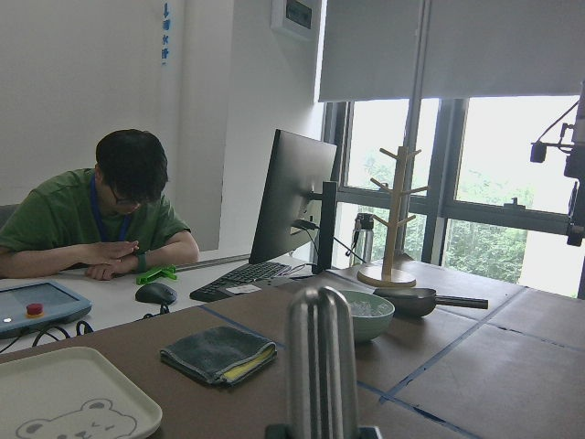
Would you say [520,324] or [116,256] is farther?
[116,256]

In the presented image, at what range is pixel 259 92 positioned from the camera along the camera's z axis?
8.419 ft

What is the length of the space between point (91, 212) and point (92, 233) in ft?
0.23

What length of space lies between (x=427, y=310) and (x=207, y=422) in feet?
1.67

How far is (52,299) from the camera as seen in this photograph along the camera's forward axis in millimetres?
976

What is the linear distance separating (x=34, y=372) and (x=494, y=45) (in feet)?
8.49

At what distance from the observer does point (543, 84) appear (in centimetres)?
221.9

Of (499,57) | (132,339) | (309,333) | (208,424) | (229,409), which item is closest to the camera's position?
(309,333)

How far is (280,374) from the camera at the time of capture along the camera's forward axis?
0.57 m

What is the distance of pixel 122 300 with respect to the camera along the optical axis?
3.530 ft

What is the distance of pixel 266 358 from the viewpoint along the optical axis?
0.59 metres

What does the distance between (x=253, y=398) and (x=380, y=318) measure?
0.806 ft

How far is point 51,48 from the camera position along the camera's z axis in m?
2.20

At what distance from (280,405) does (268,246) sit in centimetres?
56.8

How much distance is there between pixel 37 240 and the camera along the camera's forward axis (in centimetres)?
122.8

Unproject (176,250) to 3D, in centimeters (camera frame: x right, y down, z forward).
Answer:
(-39.2, 9.5, 143.5)

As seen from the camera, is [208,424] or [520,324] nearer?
[208,424]

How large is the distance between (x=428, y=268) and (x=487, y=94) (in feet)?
5.12

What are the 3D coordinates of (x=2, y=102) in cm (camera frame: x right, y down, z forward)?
(-143.4, -58.8, 208.7)

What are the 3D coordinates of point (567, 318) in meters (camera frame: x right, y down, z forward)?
(0.587, 0.207, 0.906)

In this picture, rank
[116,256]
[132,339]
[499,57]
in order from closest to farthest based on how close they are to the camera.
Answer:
[132,339], [116,256], [499,57]

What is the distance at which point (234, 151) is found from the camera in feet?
8.13

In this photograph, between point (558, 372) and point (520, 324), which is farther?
point (520, 324)
